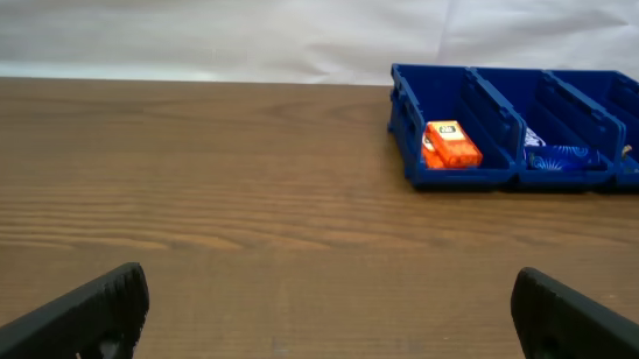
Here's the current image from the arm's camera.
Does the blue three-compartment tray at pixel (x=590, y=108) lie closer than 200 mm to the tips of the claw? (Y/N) N
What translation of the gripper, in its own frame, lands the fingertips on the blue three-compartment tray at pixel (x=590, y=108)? right by 260 mm, down by 62 mm, forward by 316 mm
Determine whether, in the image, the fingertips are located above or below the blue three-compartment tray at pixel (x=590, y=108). below
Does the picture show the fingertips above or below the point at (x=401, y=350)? above
